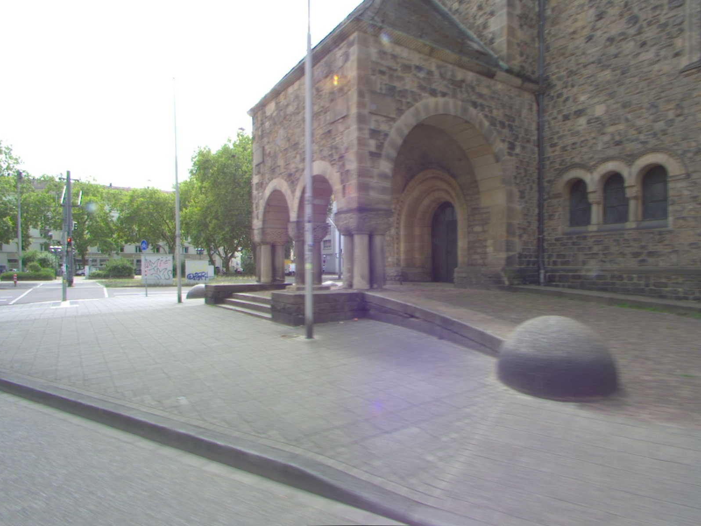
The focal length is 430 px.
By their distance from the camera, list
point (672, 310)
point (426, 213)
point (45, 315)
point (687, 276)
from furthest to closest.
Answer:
point (426, 213)
point (45, 315)
point (687, 276)
point (672, 310)

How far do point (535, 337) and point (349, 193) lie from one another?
6.51 metres

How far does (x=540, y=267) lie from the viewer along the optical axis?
1375cm

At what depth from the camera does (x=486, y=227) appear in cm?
1362

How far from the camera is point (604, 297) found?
33.8 feet

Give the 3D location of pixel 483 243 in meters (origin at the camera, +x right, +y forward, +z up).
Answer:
(4.26, 13.75, 0.61)

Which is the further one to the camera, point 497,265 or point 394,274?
point 394,274

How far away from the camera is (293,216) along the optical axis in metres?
13.0

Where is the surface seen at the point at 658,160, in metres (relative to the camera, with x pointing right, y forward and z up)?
(7.99, 11.05, 2.56)

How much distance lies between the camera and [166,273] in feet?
103

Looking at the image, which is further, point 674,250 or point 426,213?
point 426,213

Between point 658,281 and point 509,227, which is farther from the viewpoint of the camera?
point 509,227

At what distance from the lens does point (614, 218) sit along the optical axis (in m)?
12.3

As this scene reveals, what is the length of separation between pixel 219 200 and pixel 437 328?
55.8m

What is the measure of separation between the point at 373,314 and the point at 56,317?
905 centimetres

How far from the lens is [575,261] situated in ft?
42.2

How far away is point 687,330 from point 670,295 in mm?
3901

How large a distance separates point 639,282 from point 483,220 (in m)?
4.61

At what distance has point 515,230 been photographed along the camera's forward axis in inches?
517

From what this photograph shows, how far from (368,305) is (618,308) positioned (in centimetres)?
580

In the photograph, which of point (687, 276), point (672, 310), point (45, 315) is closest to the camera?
point (672, 310)

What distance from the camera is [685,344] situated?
6.44 meters

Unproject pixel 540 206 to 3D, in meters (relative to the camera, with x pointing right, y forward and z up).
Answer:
(6.13, 13.82, 1.76)
